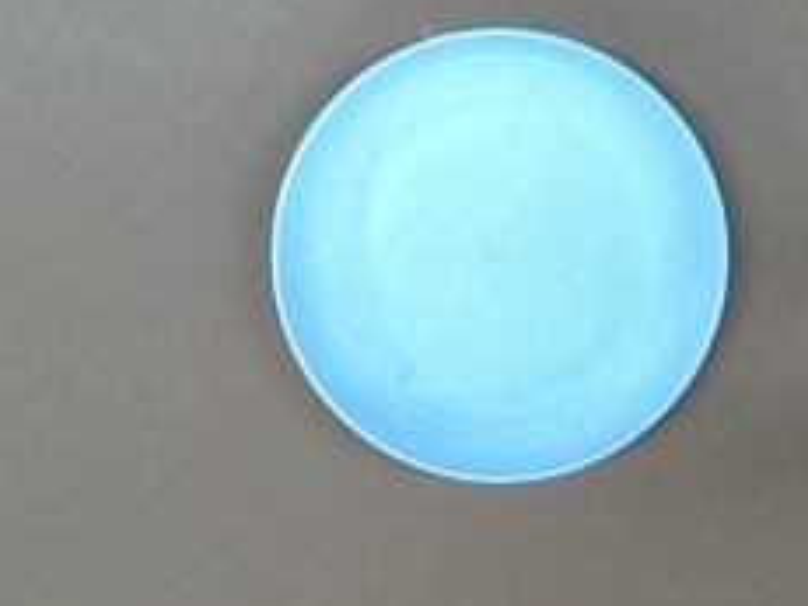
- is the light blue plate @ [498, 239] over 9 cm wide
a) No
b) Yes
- b
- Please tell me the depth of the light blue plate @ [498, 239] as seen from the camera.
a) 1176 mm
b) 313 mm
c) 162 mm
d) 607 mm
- d
